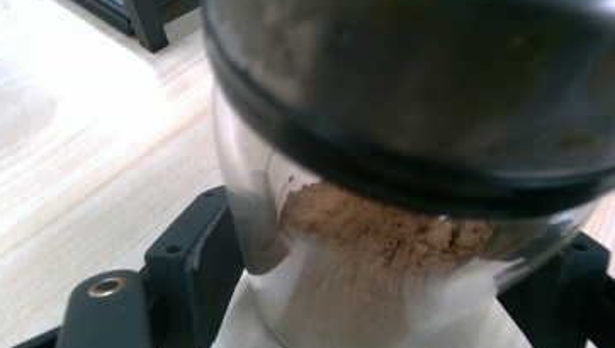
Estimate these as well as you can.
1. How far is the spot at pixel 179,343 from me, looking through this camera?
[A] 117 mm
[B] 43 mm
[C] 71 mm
C
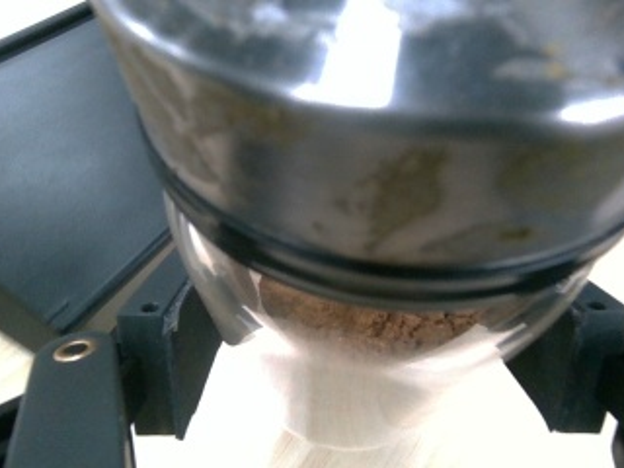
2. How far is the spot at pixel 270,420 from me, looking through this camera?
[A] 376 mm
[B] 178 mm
B
